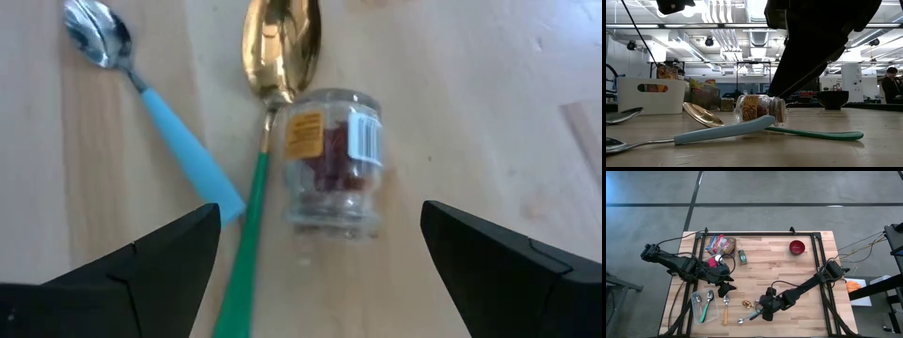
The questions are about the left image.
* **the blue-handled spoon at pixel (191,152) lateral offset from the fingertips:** Left by 6.3 cm
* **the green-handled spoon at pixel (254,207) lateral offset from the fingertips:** Left by 3.2 cm
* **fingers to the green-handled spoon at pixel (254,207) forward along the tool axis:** 3.4 cm
